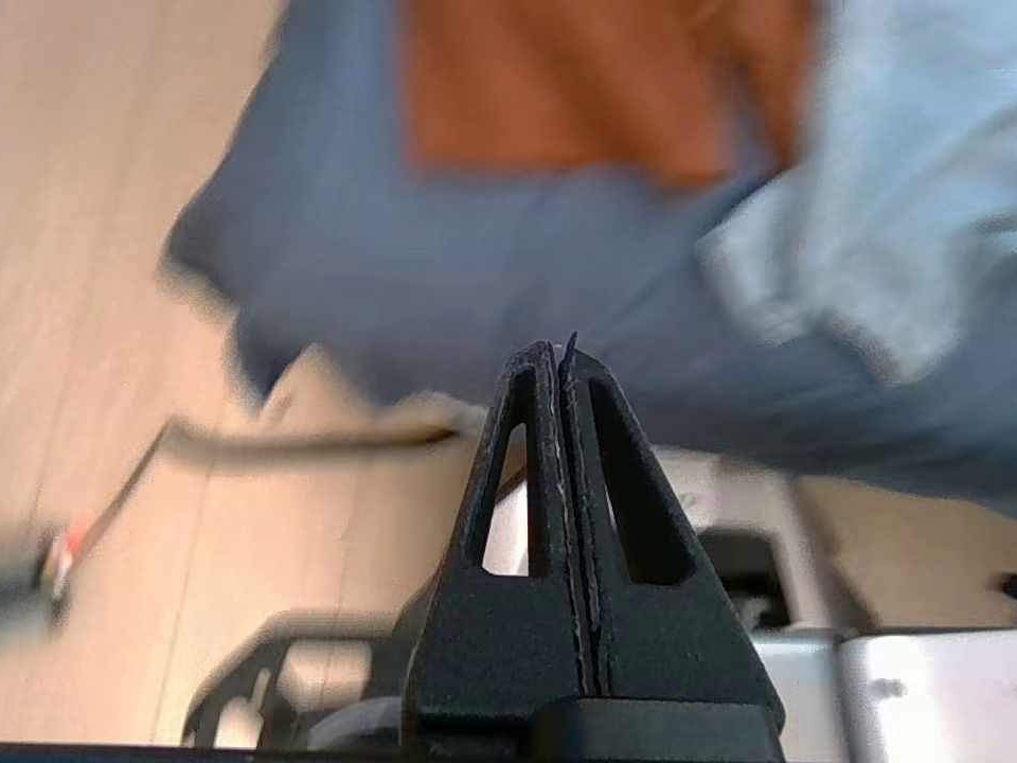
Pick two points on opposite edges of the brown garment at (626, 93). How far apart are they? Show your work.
Physical size ≈ 26.7 cm
Edge pixels: (407, 93), (802, 93)
Size in the image = 802 - 407 = 395 px
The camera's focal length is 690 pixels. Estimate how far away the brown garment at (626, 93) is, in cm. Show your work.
Depth = focal length * physical size / size in the image = 690 * 26.7 / 395 = 46.6 cm
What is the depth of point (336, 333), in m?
0.52
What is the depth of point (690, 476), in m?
0.83
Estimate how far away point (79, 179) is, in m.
1.03
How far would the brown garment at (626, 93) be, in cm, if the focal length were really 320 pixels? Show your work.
Depth = focal length * physical size / size in the image = 320 * 26.7 / 395 = 21.6 cm
